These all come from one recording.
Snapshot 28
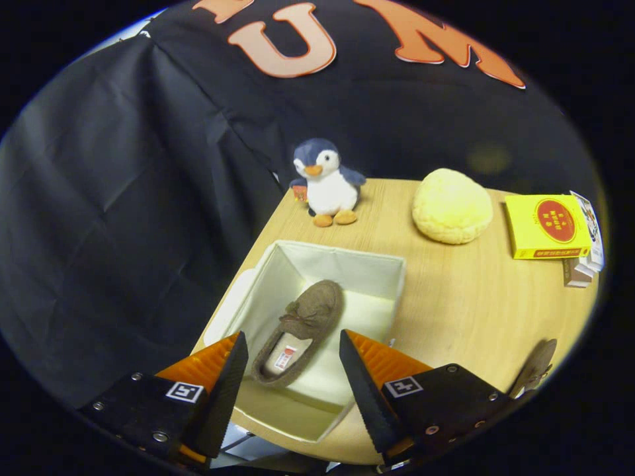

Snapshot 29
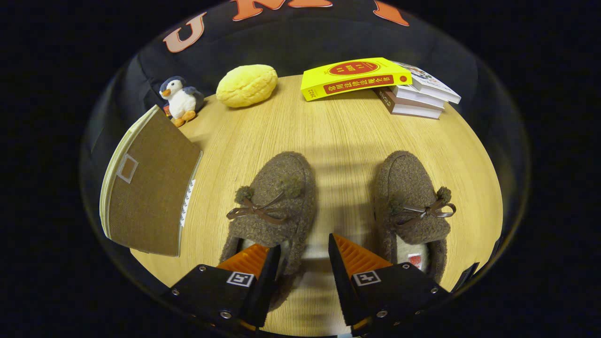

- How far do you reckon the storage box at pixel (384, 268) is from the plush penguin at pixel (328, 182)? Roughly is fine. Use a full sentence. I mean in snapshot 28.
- The straight-line distance between the storage box at pixel (384, 268) and the plush penguin at pixel (328, 182) is 28 cm.
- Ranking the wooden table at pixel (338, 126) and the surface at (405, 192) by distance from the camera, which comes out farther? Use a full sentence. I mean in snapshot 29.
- Of the wooden table at pixel (338, 126) and the surface at (405, 192), the camera is farther from the wooden table at pixel (338, 126).
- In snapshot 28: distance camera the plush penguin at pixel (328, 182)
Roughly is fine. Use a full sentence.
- From the lens, the plush penguin at pixel (328, 182) is about 48 cm away.
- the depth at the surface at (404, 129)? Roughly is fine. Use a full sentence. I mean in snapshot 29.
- The surface at (404, 129) sits 25 cm from the camera.
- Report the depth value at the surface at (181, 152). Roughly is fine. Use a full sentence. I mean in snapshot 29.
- In camera coordinates, the surface at (181, 152) has a depth of 23 cm.
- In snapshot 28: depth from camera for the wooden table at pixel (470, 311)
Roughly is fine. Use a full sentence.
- From the lens, the wooden table at pixel (470, 311) is about 31 cm away.
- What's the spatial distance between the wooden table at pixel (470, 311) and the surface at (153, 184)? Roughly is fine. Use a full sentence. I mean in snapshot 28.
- The estimated distance from the surface at (153, 184) to the wooden table at pixel (470, 311) is 99 cm.
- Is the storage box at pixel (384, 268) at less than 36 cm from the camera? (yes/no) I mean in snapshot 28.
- Yes
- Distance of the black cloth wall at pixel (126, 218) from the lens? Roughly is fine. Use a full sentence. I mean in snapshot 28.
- The camera sees the black cloth wall at pixel (126, 218) at a depth of 52 cm.
